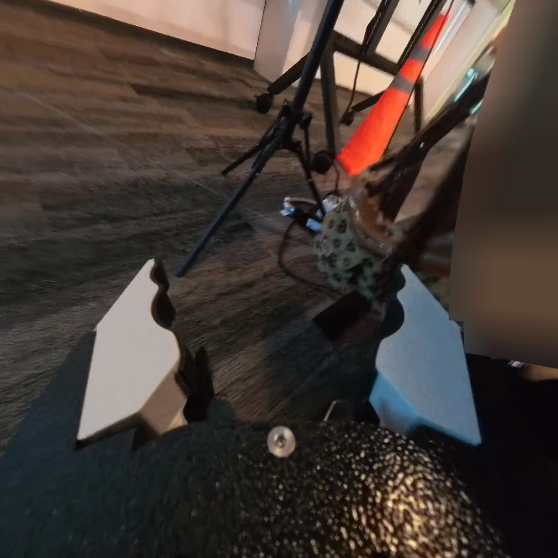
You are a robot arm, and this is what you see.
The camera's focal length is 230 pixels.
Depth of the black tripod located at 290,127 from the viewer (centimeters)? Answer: approx. 55 centimeters
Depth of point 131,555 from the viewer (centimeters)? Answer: approx. 4 centimeters
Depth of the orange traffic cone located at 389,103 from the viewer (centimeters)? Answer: approx. 125 centimeters
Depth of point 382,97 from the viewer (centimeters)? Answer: approx. 127 centimeters
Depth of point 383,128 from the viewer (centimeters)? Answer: approx. 131 centimeters
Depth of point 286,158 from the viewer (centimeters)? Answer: approx. 125 centimeters
